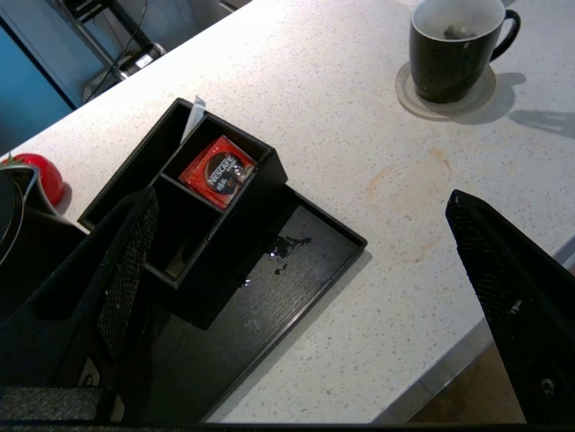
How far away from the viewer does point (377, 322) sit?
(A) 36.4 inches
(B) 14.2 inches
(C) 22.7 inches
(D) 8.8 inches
(B)
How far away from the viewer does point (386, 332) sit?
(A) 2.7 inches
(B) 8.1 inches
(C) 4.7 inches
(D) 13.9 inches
(D)
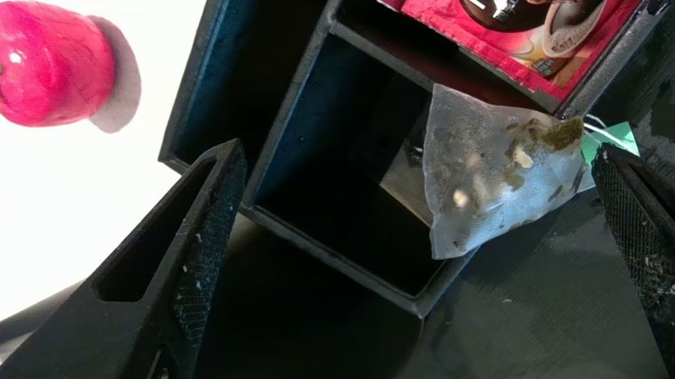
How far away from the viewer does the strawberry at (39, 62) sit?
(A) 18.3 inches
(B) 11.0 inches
(B)
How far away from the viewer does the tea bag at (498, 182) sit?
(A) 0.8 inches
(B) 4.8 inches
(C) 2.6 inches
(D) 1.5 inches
(B)
